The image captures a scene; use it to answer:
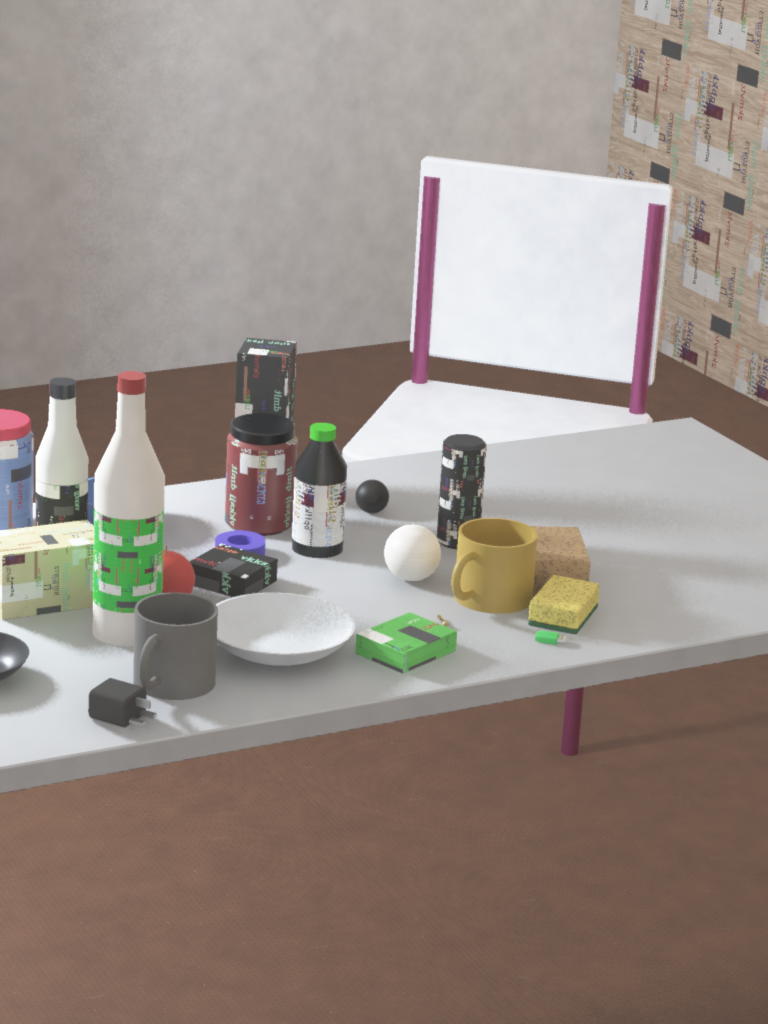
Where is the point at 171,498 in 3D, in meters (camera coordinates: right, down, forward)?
(-0.268, -0.017, 3.268)

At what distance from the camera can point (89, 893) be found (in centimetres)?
368.3

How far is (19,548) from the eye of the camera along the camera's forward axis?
2.886m

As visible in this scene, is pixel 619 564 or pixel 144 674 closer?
pixel 144 674

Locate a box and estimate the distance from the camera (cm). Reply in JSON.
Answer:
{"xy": [234, 571], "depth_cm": 298.5}

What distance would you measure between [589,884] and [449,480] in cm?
90.4

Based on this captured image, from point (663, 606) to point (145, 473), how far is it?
0.652 meters

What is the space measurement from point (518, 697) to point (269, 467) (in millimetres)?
481

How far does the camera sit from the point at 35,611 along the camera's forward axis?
9.541ft

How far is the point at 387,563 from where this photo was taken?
3047mm

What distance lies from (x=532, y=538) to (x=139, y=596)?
481 mm

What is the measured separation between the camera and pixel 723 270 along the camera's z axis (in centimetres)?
593.7

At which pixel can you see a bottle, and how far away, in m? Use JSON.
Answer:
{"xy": [127, 519], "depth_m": 2.792}

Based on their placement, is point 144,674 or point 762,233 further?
point 762,233

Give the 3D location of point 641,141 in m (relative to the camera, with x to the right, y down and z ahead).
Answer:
(0.611, -0.880, 6.150)

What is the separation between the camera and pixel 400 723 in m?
4.248

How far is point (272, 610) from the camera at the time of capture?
2915 millimetres

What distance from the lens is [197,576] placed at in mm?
3004

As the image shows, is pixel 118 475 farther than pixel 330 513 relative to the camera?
No
